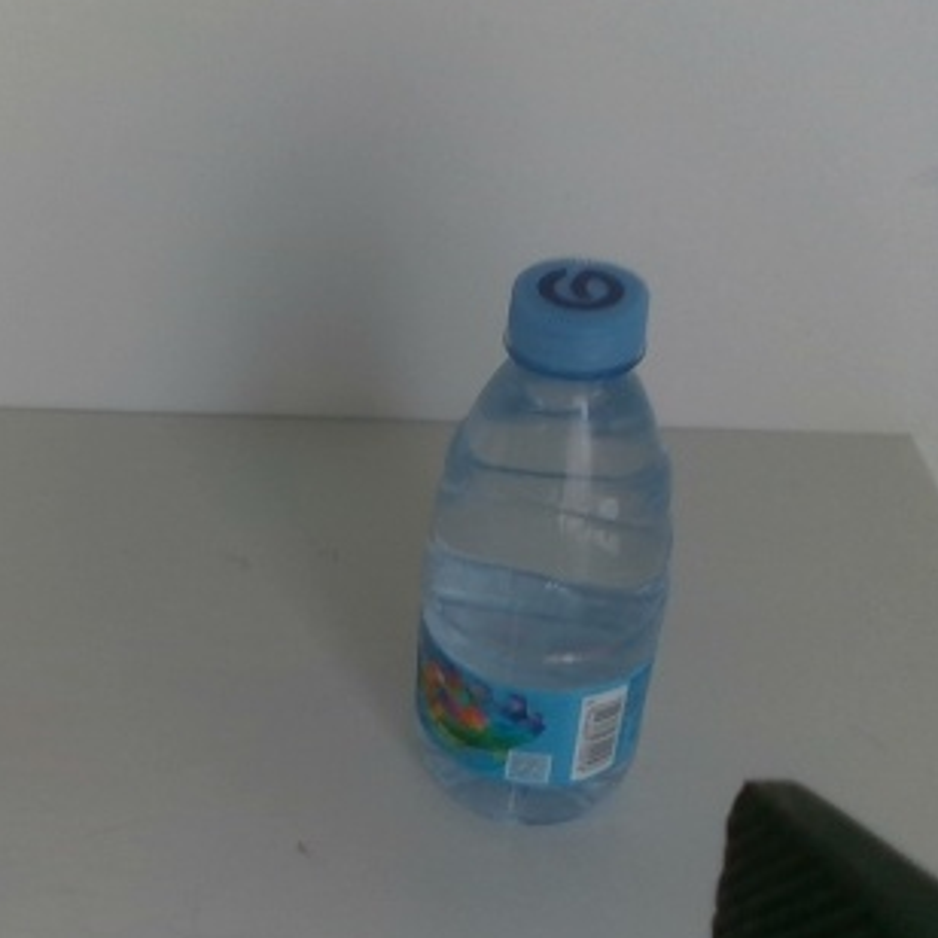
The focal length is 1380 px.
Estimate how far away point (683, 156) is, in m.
0.483
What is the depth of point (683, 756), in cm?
42.1
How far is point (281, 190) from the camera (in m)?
0.502
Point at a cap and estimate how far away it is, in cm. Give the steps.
Pixel: (574, 336)
Edges: (510, 318), (644, 318)
Apparent size = 644 - 510 = 134 px
True size ~ 3.2 cm
Distance = focal length * true size / apparent size = 1380 * 3.2 / 134 = 33.0 cm
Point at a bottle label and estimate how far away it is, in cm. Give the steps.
Pixel: (549, 738)
Edges: (417, 697), (633, 732)
Apparent size = sqrt((633 - 417)**2 + (732 - 697)**2) = 219 px
True size ~ 6.1 cm
Distance = focal length * true size / apparent size = 1380 * 6.1 / 219 = 38.4 cm
